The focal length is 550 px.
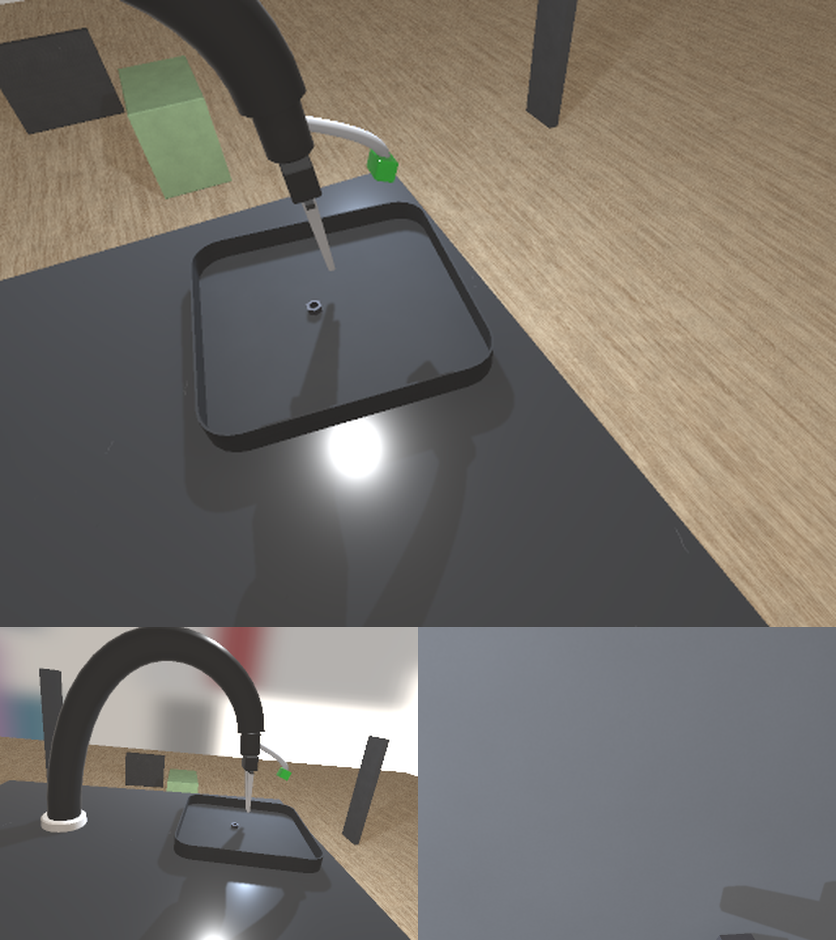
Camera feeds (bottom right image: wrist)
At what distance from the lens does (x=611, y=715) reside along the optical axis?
0.416ft

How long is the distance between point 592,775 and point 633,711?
0.018 m

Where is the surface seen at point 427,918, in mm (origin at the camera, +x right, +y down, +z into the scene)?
(-50, 34, 139)

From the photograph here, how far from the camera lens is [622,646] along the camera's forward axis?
121 millimetres

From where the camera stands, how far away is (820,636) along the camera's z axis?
12.8 cm

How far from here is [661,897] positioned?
0.148 meters

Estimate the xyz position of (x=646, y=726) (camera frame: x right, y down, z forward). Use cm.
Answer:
(0.5, -1.3, 12.9)

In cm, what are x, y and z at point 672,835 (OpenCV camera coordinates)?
(1.2, 1.3, 14.1)

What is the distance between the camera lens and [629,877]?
14.4 centimetres

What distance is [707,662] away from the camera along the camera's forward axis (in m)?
0.126

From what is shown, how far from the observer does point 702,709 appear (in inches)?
5.12

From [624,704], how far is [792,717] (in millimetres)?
41

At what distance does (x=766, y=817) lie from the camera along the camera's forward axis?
0.144 metres

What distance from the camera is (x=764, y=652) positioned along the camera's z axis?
0.418 feet

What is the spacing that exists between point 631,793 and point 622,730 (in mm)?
16

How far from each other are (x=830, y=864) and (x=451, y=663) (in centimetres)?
11.1
